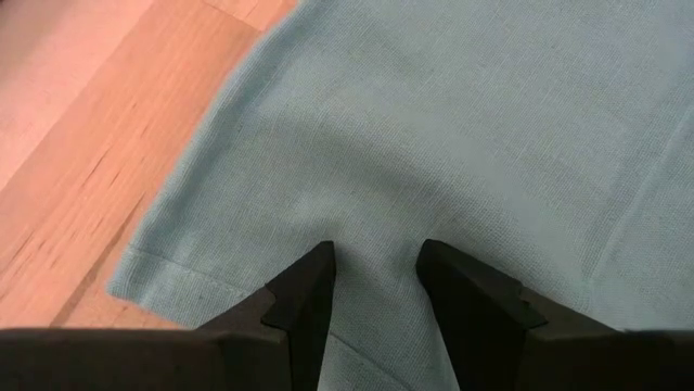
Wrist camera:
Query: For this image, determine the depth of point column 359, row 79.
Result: Roughly 4.3 in from the viewpoint.
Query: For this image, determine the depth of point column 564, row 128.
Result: Roughly 4.1 in from the viewpoint.
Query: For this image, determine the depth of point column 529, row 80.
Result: Roughly 4.2 in from the viewpoint.
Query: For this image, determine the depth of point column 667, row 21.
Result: Roughly 4.2 in from the viewpoint.
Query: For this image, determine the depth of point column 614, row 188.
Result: Roughly 4.0 in from the viewpoint.
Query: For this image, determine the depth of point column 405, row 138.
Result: Roughly 4.1 in from the viewpoint.
